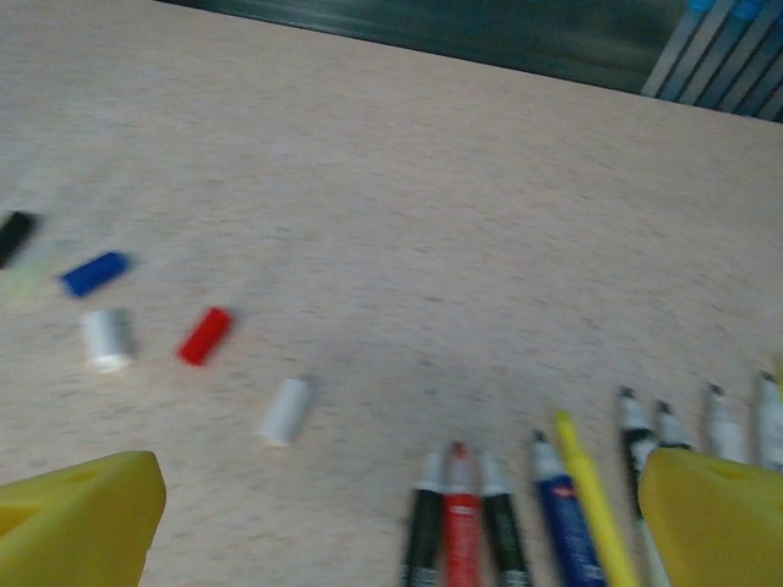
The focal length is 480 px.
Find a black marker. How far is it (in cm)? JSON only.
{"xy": [496, 495], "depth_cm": 22.0}
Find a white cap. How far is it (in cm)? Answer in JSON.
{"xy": [107, 336], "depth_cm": 25.2}
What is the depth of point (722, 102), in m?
0.44
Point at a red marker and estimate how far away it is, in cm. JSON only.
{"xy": [463, 526], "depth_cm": 21.2}
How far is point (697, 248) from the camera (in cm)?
34.2
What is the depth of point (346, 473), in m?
0.23
